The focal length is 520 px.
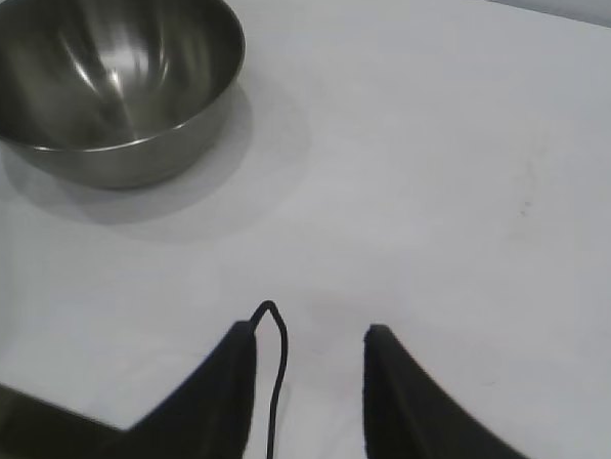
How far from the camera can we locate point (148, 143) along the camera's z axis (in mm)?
327

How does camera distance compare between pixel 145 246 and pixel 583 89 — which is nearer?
pixel 145 246

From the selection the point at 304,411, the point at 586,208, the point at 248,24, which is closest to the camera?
the point at 304,411

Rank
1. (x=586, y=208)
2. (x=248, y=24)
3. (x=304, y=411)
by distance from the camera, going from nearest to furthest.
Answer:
(x=304, y=411) < (x=586, y=208) < (x=248, y=24)

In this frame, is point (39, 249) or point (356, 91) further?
point (356, 91)

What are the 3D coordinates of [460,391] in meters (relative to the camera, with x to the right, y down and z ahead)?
(0.091, 0.095, 0.309)

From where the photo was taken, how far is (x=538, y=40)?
20.11 inches

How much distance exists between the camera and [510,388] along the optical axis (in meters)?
0.31

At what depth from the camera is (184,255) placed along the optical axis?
1.194 feet

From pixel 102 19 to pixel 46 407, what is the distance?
1.000ft

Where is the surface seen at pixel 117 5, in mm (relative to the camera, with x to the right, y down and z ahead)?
(-155, -184, 437)

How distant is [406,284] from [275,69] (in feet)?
0.79

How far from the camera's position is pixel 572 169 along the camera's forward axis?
41.1 centimetres

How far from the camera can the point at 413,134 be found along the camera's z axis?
17.07 inches

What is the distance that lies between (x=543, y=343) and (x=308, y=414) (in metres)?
0.15

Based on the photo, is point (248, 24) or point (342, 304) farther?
point (248, 24)

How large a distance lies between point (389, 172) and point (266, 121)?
0.11 m

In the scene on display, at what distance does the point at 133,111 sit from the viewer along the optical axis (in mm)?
441

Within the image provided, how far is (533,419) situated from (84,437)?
0.25 metres

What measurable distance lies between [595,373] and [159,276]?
0.919 feet

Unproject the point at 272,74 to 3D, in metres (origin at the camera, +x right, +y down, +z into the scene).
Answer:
(-0.030, -0.140, 0.474)

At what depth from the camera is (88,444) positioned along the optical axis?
0.29 meters

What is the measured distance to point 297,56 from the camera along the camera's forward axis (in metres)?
0.49
